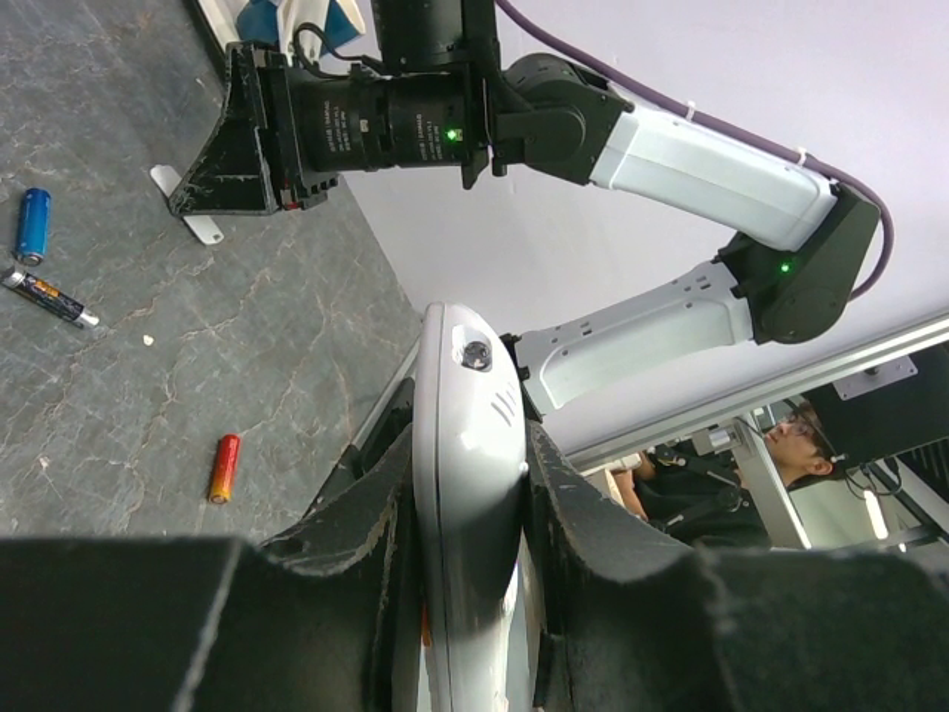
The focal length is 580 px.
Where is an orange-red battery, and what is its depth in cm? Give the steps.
Pixel: (229, 448)
Edge pixels: (218, 503), (231, 434)
Size in pixels = √((231 − 218)² + (503 − 434)²) = 70 px
Real size ≈ 4.3 cm
Distance from the camera = focal length × real size ÷ size in pixels = 580 × 4.3 ÷ 70 = 35.6 cm
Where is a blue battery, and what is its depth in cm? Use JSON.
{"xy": [34, 211], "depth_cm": 28.2}
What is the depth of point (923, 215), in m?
0.74
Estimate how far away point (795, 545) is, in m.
1.02
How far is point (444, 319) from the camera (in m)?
0.11
